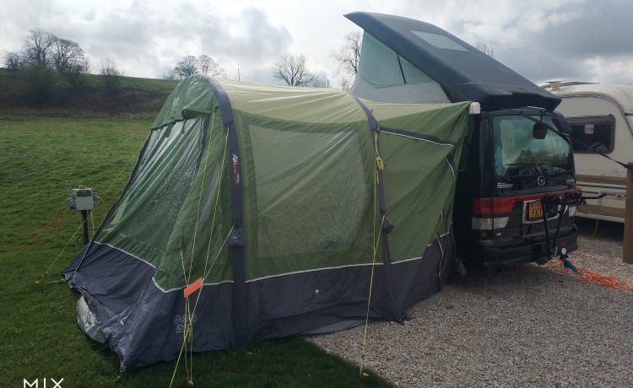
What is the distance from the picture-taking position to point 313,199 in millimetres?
4352

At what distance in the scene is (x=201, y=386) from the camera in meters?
3.32

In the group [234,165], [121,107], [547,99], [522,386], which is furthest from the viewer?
[121,107]

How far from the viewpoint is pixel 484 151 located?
16.8ft

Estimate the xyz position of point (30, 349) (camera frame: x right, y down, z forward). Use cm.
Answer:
(-254, 138, 398)

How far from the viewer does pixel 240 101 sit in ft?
14.1

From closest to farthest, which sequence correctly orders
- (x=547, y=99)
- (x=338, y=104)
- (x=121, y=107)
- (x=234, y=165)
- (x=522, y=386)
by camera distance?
(x=522, y=386)
(x=234, y=165)
(x=338, y=104)
(x=547, y=99)
(x=121, y=107)

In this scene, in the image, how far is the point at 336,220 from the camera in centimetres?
443

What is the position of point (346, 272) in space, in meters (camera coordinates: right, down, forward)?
(0.30, 0.77, 4.43)

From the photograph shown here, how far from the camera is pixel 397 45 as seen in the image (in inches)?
250

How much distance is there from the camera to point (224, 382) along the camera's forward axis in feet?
11.1

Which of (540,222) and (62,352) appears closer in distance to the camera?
(62,352)

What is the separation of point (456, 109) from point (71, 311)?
15.6 feet

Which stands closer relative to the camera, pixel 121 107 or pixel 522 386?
pixel 522 386

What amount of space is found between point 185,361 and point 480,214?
3.46m

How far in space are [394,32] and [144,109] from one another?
34192 millimetres

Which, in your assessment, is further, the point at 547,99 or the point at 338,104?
the point at 547,99

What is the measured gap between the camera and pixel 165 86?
4494 cm

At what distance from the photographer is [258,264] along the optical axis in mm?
4043

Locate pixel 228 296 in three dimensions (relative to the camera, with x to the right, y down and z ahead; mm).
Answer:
(-773, 899, 3930)

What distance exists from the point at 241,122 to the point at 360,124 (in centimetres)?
126

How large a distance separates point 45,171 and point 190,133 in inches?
457

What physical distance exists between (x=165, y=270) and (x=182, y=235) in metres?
0.32
